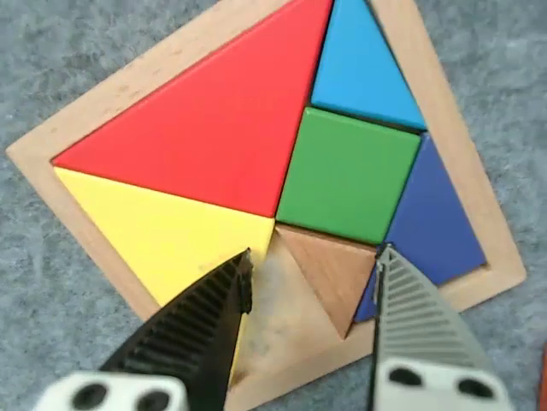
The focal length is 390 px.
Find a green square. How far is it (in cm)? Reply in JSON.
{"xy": [350, 166], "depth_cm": 11.2}
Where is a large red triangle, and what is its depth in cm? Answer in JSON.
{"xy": [209, 139], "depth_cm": 11.0}
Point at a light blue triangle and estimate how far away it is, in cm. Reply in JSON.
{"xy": [360, 81], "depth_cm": 10.5}
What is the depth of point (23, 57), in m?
0.11
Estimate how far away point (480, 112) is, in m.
0.12
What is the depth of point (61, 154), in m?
0.11
